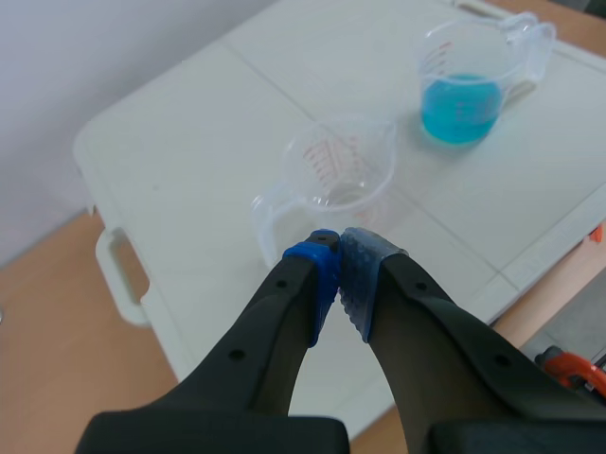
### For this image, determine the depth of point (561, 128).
367 millimetres

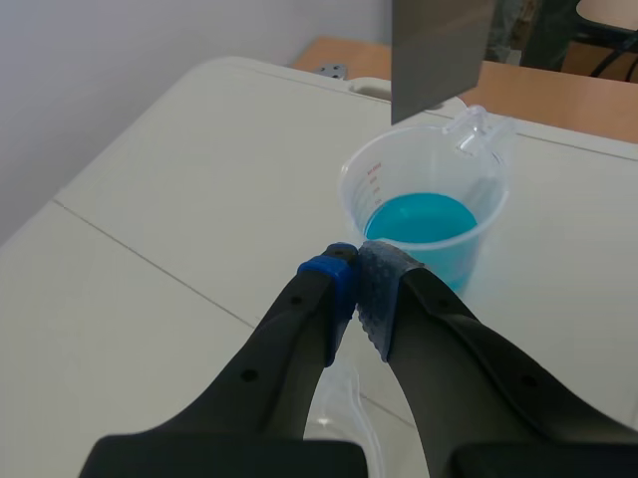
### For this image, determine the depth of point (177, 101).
480 millimetres

